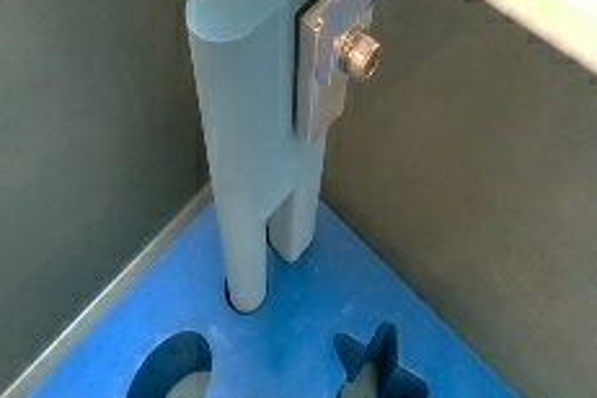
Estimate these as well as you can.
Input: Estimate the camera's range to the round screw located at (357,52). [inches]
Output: 4.5 in
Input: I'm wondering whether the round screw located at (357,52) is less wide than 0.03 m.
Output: yes
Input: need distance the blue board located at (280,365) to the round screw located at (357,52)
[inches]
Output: 4.9 in
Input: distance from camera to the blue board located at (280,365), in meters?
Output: 0.191 m
